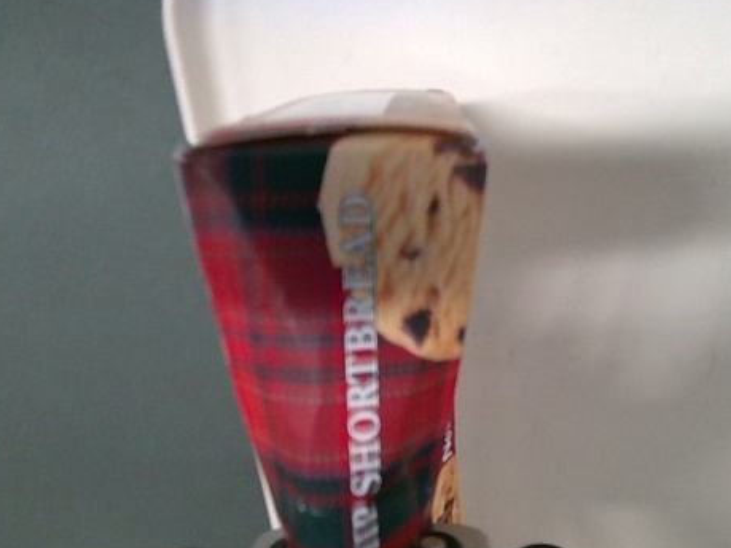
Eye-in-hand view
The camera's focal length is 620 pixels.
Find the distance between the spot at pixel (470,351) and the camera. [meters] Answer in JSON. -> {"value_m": 0.214}
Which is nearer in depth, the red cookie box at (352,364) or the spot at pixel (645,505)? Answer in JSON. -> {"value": "red cookie box at (352,364)"}
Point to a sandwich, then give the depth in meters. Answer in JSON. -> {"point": null, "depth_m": null}
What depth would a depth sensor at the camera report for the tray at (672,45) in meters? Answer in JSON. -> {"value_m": 0.171}
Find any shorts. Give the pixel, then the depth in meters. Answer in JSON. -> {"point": null, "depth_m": null}
